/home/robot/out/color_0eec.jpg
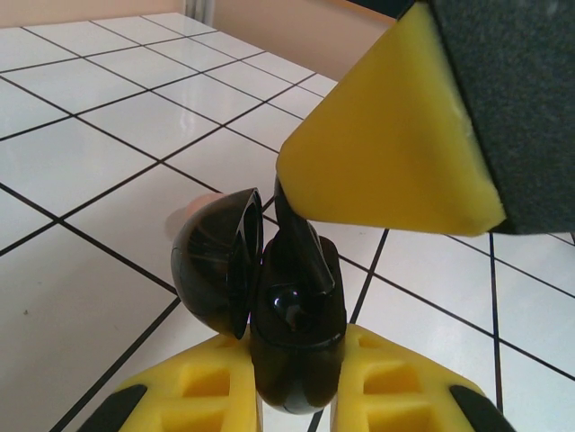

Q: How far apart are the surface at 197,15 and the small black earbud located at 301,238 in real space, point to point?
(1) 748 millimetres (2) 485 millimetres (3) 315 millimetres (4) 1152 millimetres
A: 1
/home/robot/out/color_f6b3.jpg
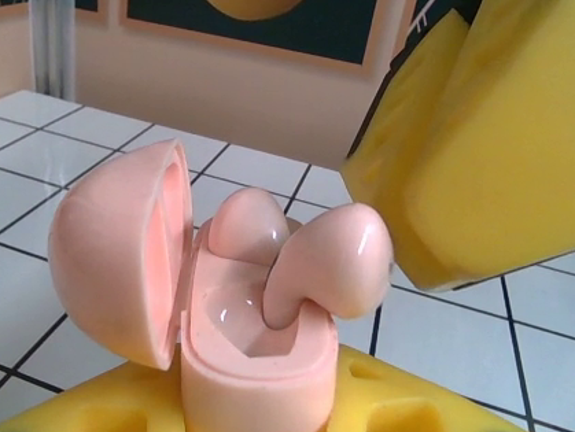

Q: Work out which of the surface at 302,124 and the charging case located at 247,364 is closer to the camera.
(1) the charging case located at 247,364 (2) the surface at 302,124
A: 1
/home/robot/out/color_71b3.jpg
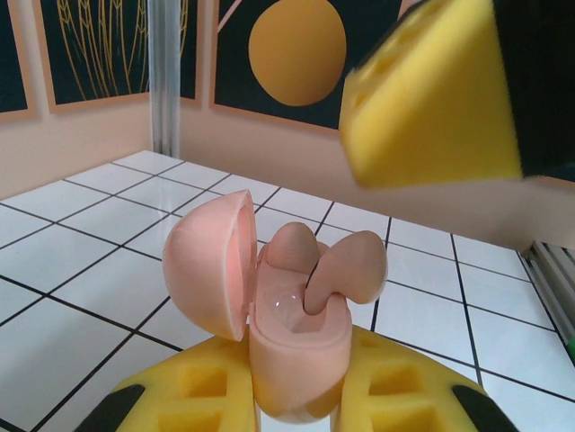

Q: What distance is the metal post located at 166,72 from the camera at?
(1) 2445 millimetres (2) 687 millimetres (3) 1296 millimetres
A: 2
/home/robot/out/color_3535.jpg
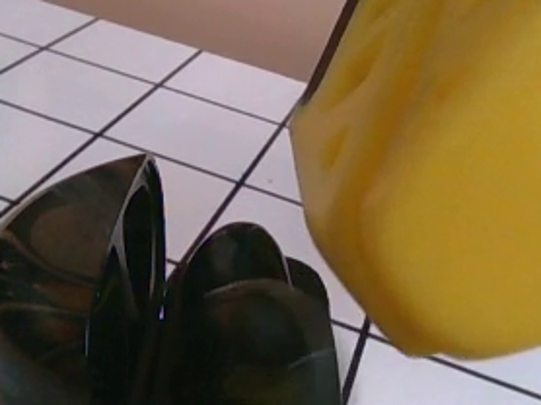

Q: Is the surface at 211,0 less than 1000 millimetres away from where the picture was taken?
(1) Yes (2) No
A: 1
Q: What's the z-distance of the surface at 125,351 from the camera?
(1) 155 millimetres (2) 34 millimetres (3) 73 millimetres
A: 3
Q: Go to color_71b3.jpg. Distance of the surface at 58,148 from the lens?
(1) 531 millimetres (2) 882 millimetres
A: 1
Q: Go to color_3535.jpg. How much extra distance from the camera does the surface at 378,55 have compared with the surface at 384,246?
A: 24 millimetres
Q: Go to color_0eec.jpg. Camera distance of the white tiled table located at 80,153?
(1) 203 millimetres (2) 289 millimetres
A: 2
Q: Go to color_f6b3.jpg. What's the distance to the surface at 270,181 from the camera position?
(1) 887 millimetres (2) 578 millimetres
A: 2
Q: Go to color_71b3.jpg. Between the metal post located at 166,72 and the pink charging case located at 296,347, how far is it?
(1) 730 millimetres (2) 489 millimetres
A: 1
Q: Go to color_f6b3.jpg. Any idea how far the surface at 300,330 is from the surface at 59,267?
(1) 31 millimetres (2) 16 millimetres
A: 1
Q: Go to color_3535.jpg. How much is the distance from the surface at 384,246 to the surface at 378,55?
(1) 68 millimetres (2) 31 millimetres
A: 2
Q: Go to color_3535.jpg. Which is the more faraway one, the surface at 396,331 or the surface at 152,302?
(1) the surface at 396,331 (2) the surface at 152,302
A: 2
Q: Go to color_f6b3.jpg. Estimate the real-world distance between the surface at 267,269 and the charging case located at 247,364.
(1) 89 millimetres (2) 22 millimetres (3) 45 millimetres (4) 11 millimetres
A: 2
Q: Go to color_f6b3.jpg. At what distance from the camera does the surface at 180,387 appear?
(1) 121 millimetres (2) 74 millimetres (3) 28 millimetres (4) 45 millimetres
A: 2
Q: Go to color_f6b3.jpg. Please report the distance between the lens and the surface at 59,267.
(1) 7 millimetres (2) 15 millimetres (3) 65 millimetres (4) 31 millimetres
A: 3
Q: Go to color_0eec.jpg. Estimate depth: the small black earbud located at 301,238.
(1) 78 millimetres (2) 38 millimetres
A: 1
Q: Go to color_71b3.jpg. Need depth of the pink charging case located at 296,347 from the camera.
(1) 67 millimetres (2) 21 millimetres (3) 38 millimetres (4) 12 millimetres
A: 1
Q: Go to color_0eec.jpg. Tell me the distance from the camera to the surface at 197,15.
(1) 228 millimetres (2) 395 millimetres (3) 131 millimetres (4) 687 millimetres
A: 4
